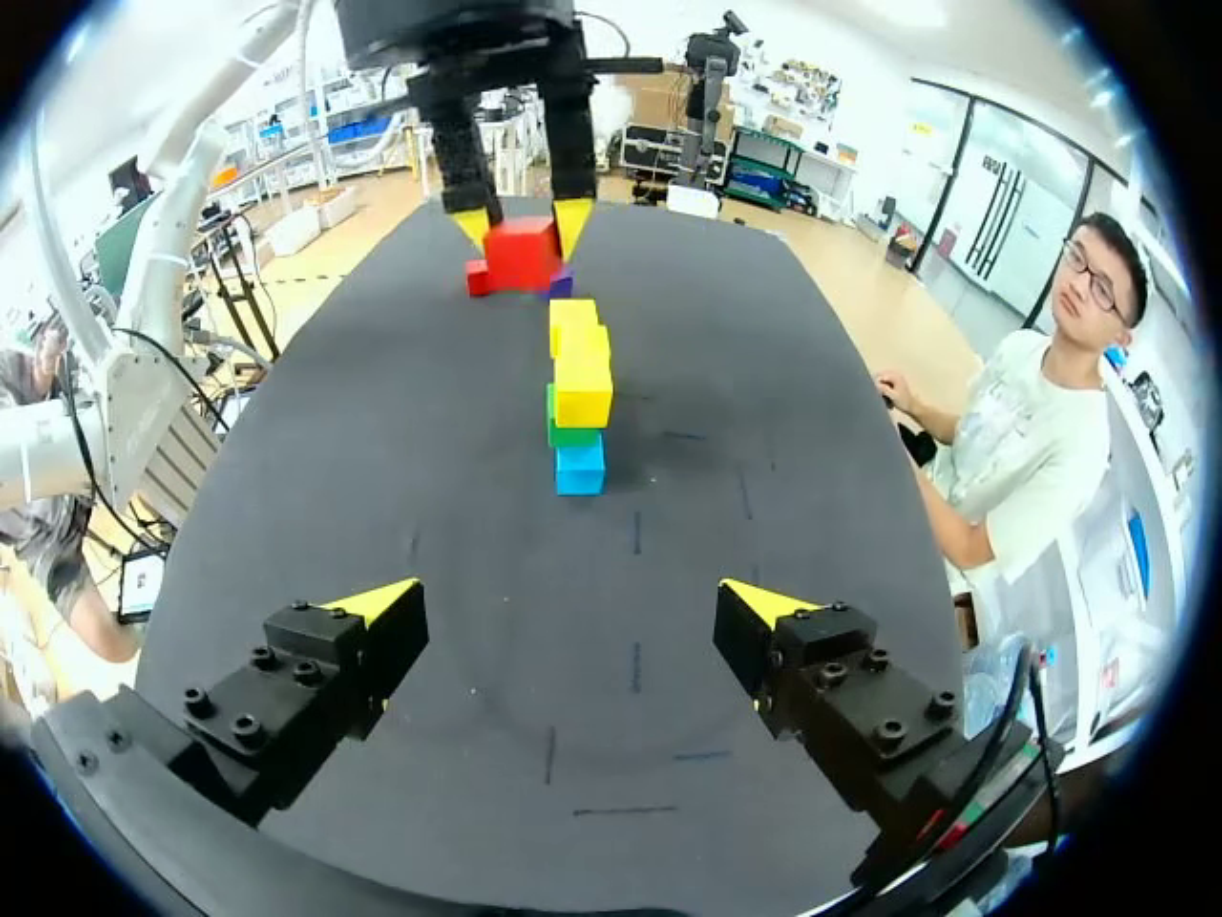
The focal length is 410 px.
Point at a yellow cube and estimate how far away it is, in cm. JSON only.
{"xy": [583, 381], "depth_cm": 21.6}
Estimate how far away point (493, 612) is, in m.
0.220
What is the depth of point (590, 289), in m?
0.436
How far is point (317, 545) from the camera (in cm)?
23.1
